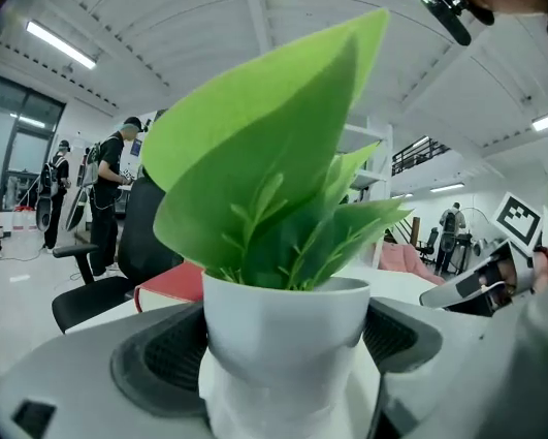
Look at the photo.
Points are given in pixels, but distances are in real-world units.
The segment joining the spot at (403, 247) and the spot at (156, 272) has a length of 233.4cm.
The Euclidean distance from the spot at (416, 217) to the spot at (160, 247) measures 510.3cm.
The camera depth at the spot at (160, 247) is 66.8cm.
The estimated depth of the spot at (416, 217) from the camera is 327.3cm.
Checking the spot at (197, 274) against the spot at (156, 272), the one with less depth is the spot at (197, 274).
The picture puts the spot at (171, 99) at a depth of 216.6cm.
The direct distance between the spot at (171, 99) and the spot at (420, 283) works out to 381.9cm.
